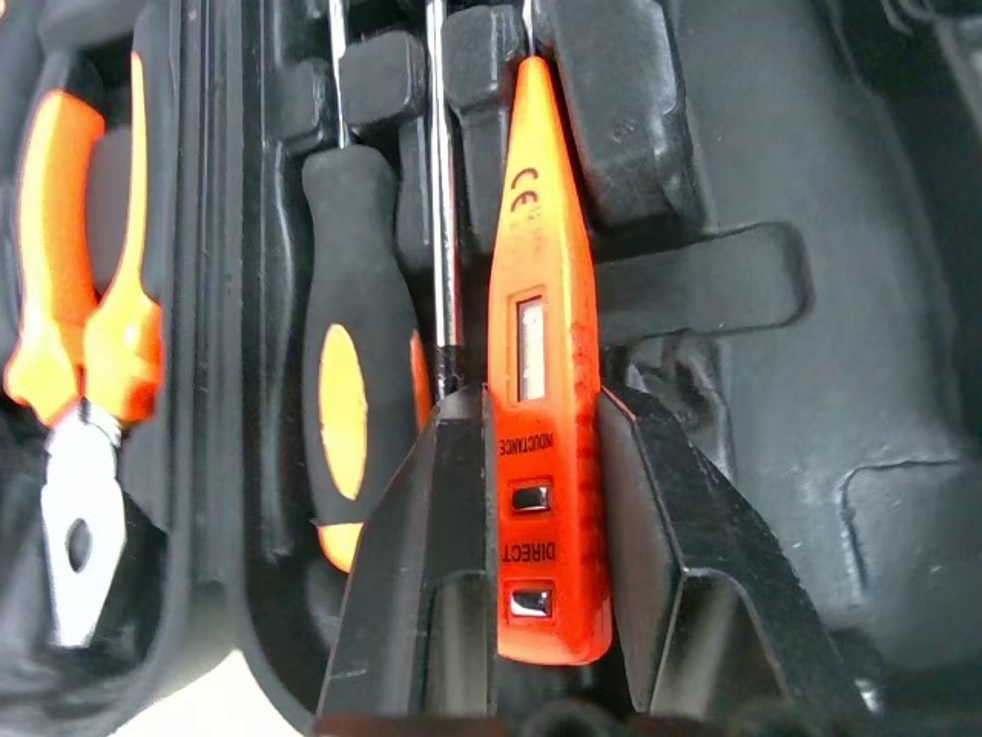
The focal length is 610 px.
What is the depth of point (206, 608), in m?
0.11
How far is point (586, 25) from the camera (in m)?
0.11
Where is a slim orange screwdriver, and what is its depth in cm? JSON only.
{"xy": [536, 306], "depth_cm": 9.7}
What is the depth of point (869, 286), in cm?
10.2
